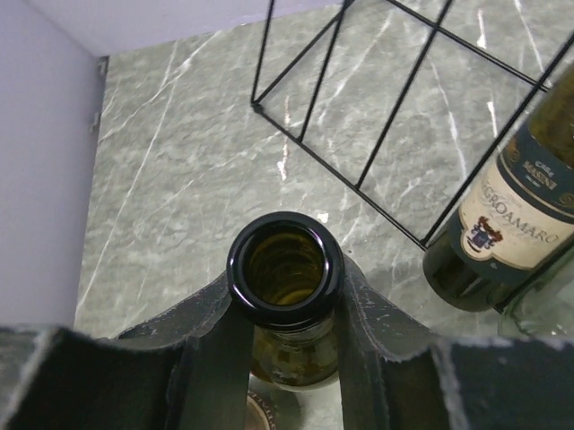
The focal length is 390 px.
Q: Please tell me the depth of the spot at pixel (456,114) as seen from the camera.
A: 15.4 in
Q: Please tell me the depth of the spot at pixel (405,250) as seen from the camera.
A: 14.9 in
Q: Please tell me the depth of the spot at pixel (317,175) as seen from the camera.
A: 16.9 in
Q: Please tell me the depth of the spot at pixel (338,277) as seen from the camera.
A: 4.3 in
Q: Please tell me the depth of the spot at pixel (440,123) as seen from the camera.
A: 15.5 in
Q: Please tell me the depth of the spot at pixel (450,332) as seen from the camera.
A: 13.6 in
